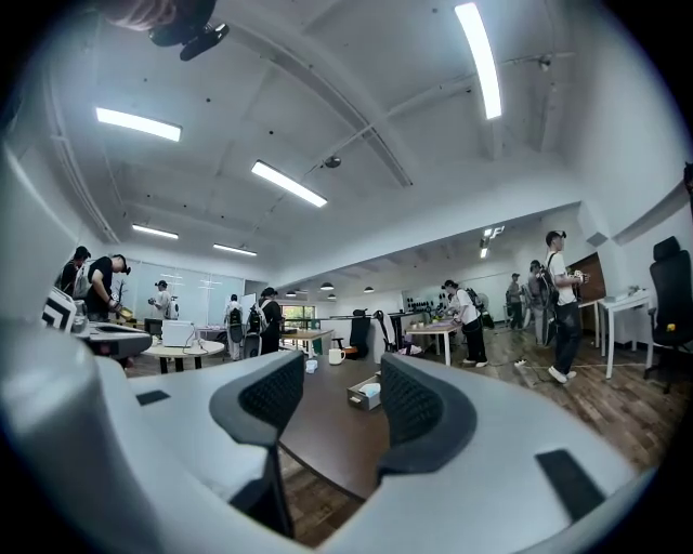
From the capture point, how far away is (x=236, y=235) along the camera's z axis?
4841 millimetres

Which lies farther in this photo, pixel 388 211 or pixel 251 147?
pixel 388 211

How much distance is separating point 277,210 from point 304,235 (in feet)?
4.078

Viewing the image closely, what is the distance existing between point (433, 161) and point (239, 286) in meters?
6.213

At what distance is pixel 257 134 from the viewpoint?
186.5 cm

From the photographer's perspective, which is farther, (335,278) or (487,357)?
(335,278)

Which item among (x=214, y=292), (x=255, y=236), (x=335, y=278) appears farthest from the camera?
(x=335, y=278)

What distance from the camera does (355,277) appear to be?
5809 mm

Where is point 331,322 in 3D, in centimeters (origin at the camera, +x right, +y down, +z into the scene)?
(-31.0, 110.6, 357.3)

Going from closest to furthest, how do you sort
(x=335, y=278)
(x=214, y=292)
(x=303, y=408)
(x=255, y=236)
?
1. (x=303, y=408)
2. (x=214, y=292)
3. (x=255, y=236)
4. (x=335, y=278)

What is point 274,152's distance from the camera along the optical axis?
2239 millimetres

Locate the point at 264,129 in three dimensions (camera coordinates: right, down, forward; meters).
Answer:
(-1.200, -2.148, 1.805)

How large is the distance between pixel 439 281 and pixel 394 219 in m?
3.058

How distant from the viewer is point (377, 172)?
2.804 meters

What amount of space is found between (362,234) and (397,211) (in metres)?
0.899

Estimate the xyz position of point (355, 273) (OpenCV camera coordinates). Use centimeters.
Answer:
(35.6, -2.0, 580.1)

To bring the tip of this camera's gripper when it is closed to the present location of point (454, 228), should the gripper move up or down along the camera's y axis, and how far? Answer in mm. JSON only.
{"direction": "up", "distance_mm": 769}

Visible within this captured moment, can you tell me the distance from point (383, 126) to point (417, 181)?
1352 millimetres

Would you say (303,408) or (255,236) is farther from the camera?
(255,236)

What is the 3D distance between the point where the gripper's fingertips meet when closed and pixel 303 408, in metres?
0.601

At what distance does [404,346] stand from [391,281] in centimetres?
310.3

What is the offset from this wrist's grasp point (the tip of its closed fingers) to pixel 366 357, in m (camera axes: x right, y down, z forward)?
(0.393, 1.503, 2.717)

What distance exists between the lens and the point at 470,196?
2.124m

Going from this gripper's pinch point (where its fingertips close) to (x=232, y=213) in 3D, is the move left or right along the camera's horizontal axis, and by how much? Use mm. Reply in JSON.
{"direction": "left", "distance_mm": 3023}

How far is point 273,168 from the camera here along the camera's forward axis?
1755mm

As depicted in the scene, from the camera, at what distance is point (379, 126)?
1.755 meters

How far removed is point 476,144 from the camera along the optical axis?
1835 mm
